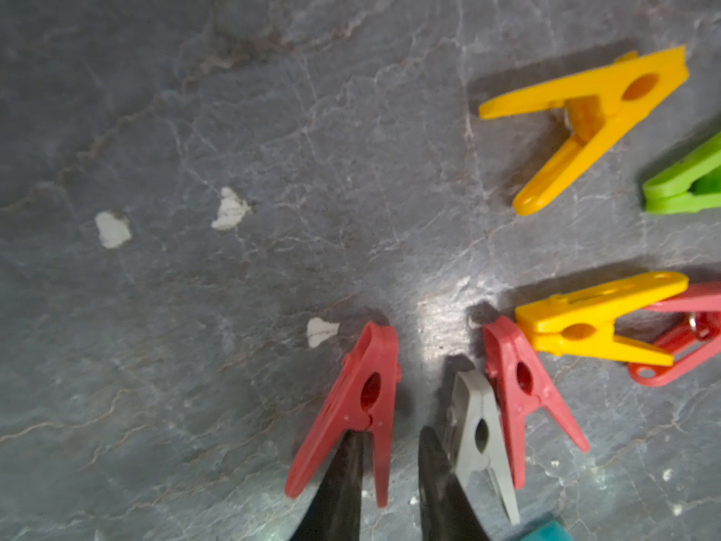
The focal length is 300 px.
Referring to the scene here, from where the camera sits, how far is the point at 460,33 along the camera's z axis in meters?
0.077

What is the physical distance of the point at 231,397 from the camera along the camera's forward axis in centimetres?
9.4

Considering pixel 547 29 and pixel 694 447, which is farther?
pixel 694 447

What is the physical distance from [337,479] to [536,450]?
80 mm

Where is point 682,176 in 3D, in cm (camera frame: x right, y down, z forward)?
(9.6, -2.6, 8.2)

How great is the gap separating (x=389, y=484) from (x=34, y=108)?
131 mm

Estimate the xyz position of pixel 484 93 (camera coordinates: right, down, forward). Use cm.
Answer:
(3.5, -4.6, 8.1)

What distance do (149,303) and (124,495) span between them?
60 mm

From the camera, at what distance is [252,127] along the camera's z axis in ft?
0.259

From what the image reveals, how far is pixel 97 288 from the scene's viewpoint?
85 mm

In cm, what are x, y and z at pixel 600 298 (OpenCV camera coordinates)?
(7.4, 0.8, 8.7)

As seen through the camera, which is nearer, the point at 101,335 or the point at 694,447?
the point at 101,335

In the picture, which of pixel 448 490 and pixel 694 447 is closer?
pixel 448 490

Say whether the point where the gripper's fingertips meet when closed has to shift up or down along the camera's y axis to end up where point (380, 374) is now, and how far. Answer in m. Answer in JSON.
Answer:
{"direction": "up", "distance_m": 0.022}

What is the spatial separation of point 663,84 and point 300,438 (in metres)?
0.140

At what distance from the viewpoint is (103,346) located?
8.8 centimetres

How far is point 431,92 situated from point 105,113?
0.080 m

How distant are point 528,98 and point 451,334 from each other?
6.6 centimetres

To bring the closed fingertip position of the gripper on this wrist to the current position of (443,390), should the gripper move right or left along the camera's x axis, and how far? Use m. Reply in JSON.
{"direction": "right", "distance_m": 0.021}

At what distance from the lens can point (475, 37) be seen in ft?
0.254

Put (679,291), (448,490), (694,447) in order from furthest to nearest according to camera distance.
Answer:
(694,447)
(679,291)
(448,490)

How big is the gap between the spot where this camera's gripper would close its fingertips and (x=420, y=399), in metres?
0.017

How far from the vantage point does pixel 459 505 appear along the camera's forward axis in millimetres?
62

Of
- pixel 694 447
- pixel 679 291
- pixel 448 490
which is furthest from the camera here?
pixel 694 447

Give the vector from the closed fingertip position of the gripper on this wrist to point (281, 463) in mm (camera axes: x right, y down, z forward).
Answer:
(-33, 9, 5)

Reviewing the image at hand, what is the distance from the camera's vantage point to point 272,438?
0.099 meters

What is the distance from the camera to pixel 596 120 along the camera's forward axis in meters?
0.075
